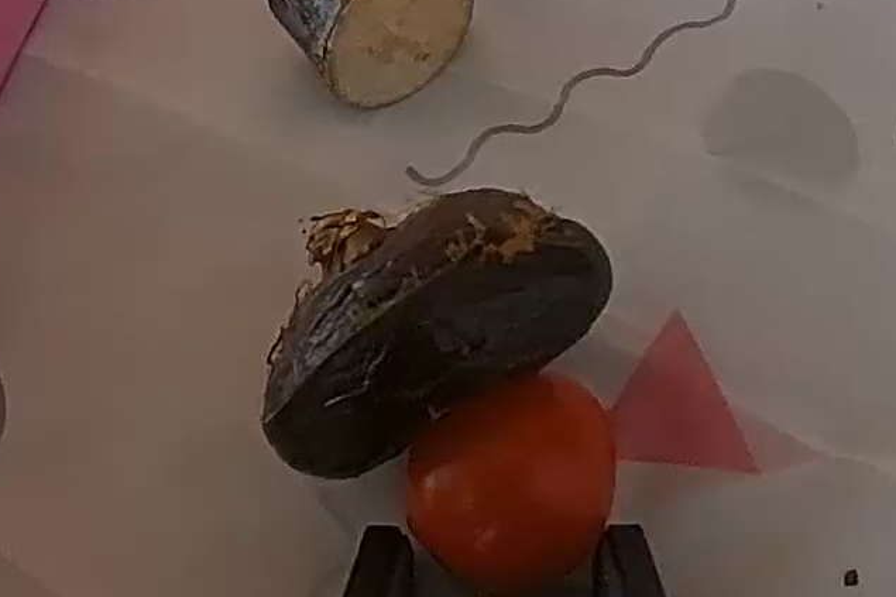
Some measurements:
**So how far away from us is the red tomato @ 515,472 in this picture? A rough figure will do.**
Approximately 4 in.

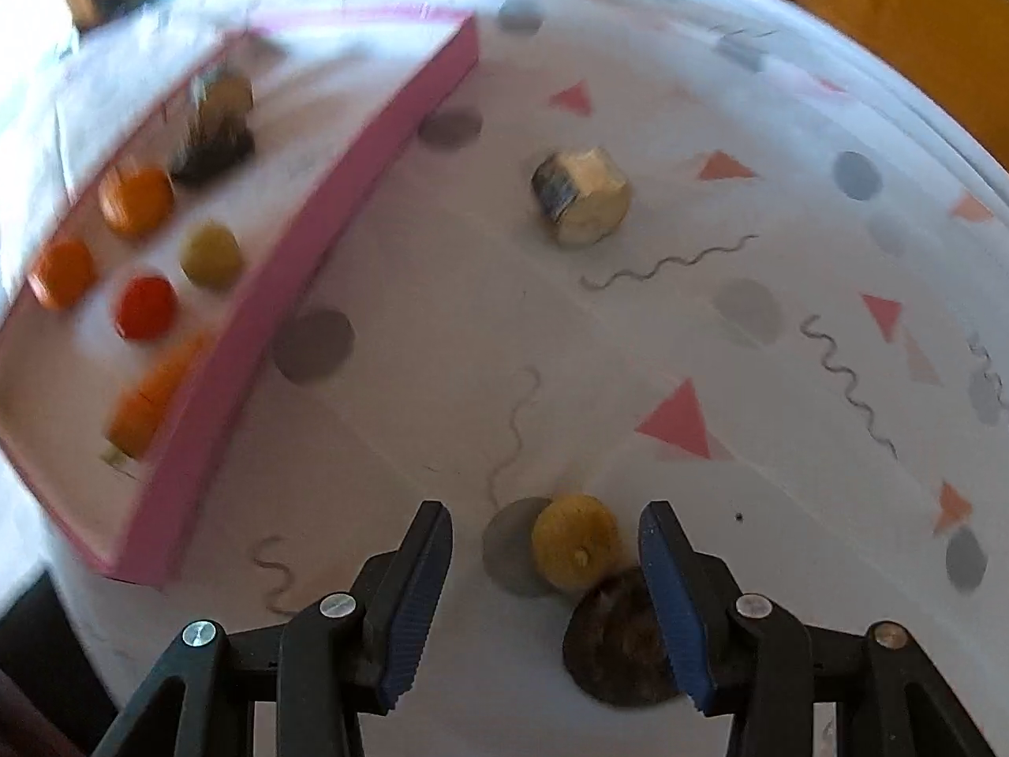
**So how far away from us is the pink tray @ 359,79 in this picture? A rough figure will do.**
Approximately 9 in.

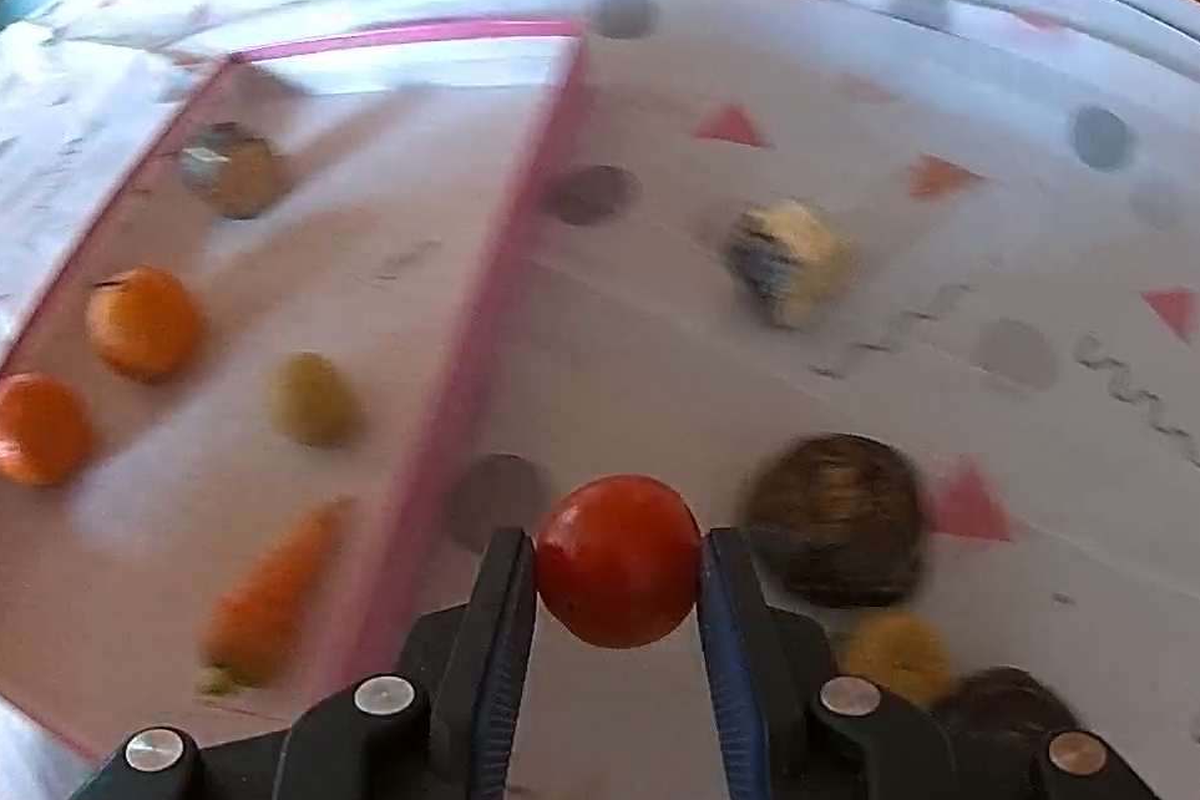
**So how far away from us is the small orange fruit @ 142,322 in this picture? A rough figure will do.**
Approximately 9 in.

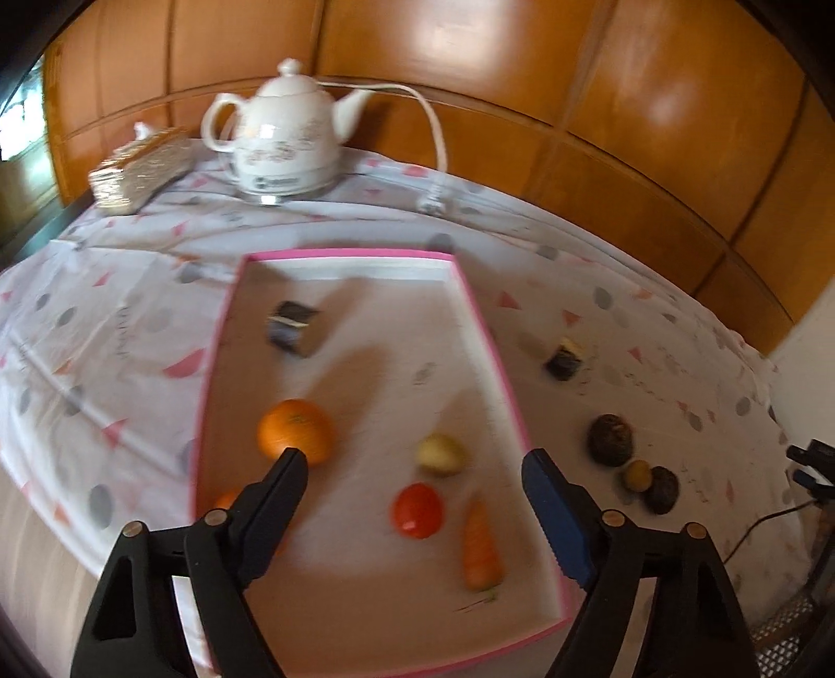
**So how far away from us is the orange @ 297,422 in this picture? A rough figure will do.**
Approximately 6 in.

